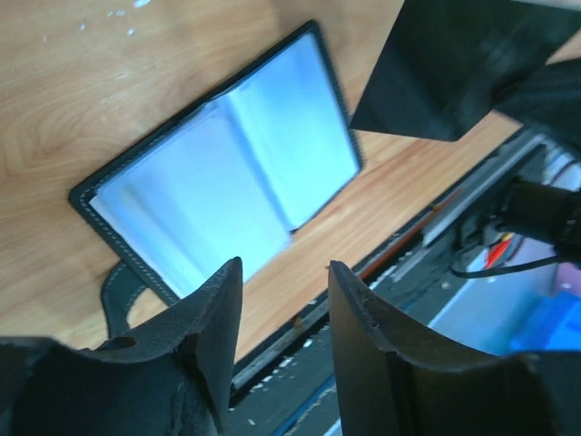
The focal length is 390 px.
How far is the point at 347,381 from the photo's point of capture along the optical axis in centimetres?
9.9

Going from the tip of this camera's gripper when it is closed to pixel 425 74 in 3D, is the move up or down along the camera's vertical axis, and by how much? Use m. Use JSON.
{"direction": "up", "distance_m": 0.071}

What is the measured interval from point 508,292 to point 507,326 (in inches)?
3.65

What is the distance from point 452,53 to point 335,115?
110mm

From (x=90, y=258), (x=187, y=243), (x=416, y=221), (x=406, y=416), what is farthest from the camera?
(x=416, y=221)

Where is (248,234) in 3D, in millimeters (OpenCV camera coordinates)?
(-24, 10, 222)

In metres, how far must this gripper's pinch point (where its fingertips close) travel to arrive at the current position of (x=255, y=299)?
0.112

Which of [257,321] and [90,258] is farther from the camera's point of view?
[257,321]

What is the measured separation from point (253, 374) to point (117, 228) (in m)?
0.163

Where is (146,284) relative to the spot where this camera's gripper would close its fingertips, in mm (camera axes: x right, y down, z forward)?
(-71, 15, 49)

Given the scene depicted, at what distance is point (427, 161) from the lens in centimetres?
33.6

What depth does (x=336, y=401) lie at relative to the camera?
351 millimetres

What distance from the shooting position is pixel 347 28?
235 mm

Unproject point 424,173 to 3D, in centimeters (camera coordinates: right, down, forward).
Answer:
(11.5, -3.9, 33.9)

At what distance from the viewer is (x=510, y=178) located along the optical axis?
1.451 ft

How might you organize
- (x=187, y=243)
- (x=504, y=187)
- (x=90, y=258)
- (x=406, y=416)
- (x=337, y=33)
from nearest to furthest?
(x=406, y=416) → (x=90, y=258) → (x=187, y=243) → (x=337, y=33) → (x=504, y=187)

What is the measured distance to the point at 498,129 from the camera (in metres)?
0.405

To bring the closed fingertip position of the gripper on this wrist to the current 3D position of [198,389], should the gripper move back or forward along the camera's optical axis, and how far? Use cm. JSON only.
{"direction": "back", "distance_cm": 8.0}

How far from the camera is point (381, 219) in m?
0.318

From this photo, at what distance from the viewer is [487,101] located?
0.498 ft

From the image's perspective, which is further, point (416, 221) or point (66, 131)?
point (416, 221)

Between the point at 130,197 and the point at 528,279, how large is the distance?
0.660 m

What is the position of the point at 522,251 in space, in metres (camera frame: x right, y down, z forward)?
(0.330, 0.047, 0.556)

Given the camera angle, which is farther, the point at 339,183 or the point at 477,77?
the point at 339,183

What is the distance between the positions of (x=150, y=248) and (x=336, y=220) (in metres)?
0.137

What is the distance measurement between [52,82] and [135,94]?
0.032 metres

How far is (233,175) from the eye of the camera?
20.6 centimetres
